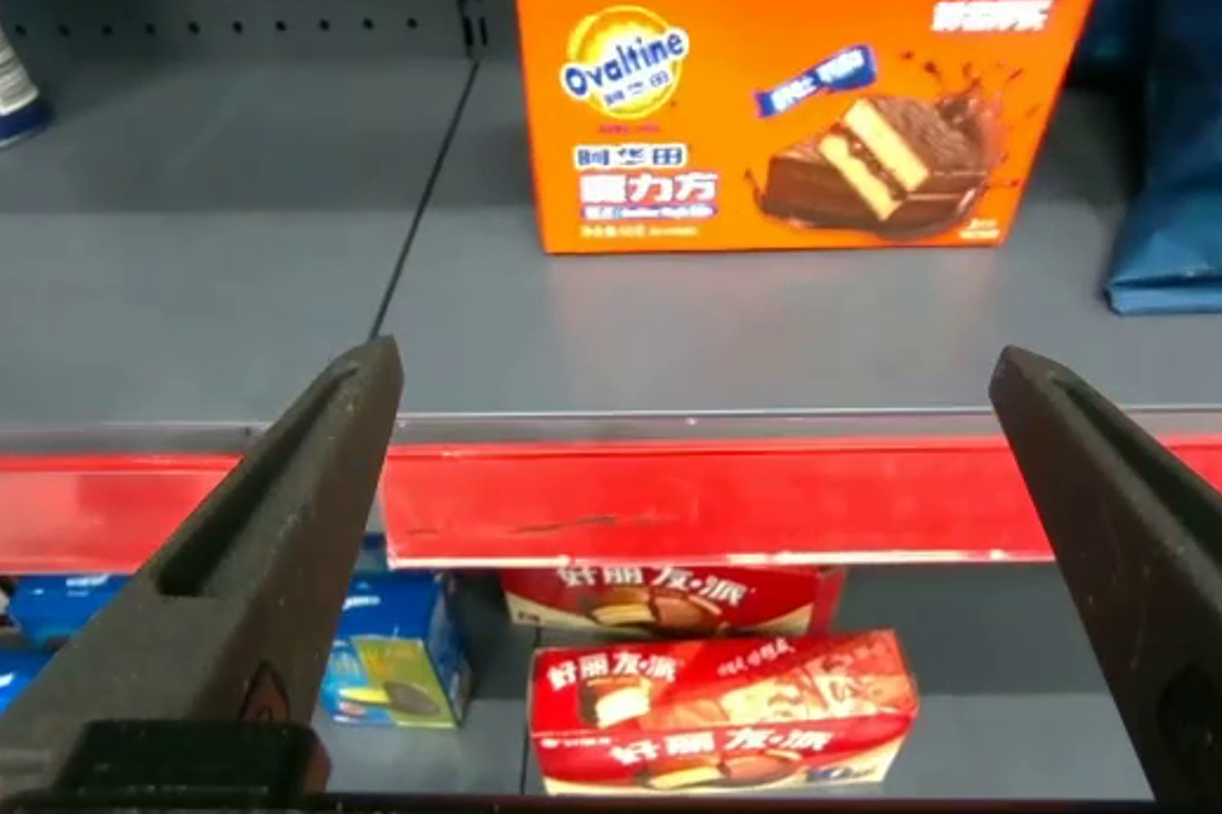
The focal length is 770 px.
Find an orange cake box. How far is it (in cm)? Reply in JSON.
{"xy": [796, 104], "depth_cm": 25.8}
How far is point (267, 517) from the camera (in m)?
0.085
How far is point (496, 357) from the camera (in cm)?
25.7
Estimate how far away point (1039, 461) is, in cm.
11.2
